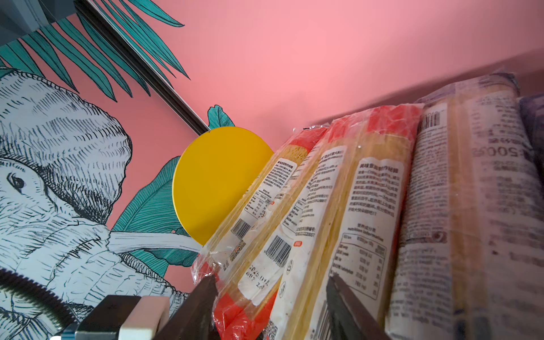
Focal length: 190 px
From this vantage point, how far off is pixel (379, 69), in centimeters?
26.5cm
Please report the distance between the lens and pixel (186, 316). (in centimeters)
6.7cm
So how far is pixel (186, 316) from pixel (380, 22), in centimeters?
31.6cm
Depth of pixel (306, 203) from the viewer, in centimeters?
17.7cm
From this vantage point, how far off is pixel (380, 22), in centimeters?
22.9cm
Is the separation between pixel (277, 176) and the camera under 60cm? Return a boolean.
True
